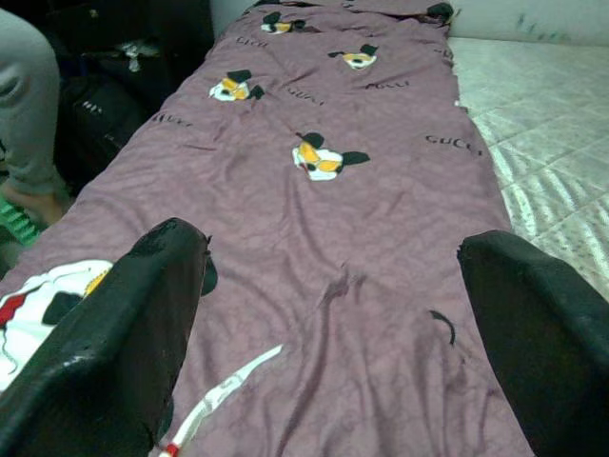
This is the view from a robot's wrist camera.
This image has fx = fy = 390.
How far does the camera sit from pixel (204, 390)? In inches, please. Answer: 13.7 inches
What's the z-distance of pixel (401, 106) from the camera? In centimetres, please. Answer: 77.8 centimetres
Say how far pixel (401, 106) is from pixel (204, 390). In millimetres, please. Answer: 645 millimetres
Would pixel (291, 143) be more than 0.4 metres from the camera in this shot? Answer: Yes
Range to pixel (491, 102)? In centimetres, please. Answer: 86.1 centimetres
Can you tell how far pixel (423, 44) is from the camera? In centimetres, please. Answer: 101.6 centimetres
